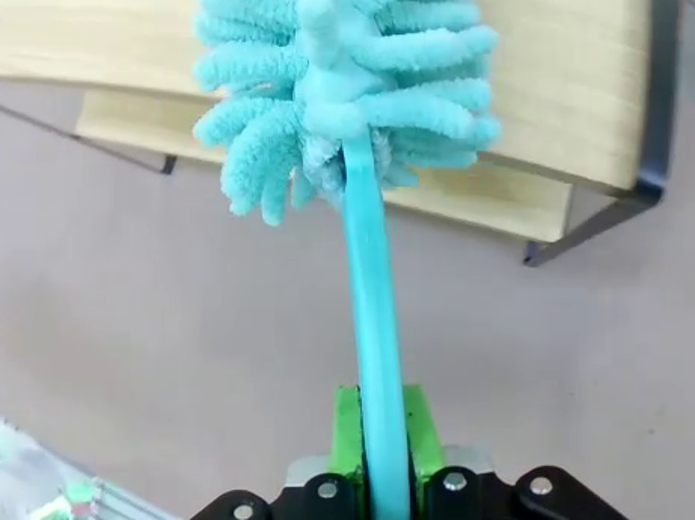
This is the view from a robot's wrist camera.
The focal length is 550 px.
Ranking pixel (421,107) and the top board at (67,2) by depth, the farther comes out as the top board at (67,2).
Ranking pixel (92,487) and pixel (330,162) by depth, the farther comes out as pixel (92,487).
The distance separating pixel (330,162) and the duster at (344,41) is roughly 3.1cm.
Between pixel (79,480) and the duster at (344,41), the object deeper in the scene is pixel (79,480).
